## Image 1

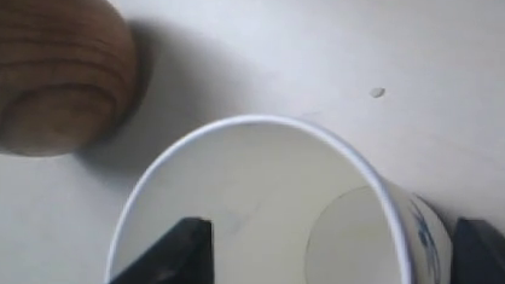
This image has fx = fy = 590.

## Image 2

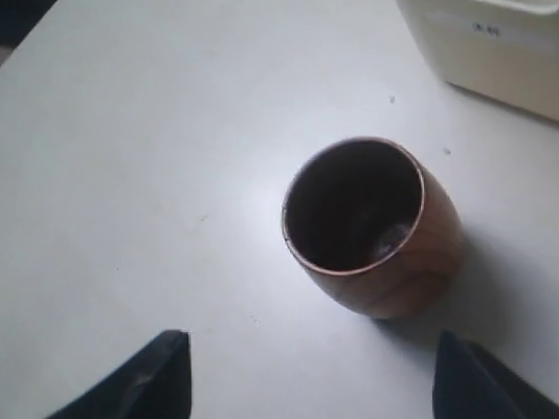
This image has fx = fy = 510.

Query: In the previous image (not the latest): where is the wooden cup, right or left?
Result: left
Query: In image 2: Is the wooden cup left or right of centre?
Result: right
